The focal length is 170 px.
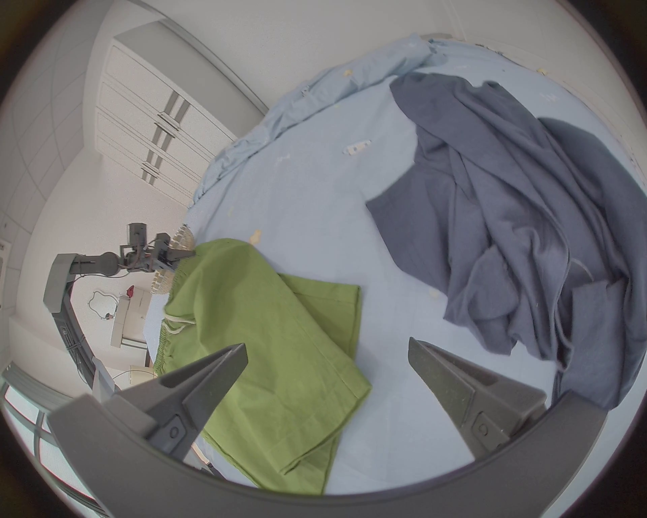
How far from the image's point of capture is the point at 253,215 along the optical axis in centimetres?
35.2

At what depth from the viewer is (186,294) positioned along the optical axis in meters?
0.229

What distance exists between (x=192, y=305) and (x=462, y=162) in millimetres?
408

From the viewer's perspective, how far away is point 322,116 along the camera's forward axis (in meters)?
0.417

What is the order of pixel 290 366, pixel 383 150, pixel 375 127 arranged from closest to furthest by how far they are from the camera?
pixel 290 366 → pixel 383 150 → pixel 375 127

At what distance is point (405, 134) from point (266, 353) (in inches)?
13.91

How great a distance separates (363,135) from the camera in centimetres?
26.6

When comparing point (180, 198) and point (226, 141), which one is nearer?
point (226, 141)

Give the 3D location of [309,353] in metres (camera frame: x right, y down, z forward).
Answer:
(-0.013, 0.088, 0.153)

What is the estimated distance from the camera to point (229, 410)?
0.557 feet

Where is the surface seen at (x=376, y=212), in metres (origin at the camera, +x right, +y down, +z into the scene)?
(0.059, -0.051, 0.182)

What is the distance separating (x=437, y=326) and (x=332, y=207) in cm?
18.2

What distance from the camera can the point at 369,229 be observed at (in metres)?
0.181

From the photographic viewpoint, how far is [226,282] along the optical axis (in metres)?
0.232

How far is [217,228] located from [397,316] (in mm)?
509

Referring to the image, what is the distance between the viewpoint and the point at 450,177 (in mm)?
147

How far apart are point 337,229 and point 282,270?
0.089 meters

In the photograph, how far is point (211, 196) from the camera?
2.436 feet

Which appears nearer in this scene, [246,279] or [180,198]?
[246,279]

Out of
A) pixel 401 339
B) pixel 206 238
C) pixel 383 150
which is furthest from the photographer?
pixel 206 238

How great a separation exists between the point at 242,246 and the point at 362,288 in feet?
0.699

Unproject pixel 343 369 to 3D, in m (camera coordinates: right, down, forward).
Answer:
(0.016, 0.085, 0.122)

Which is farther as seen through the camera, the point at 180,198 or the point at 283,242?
the point at 180,198
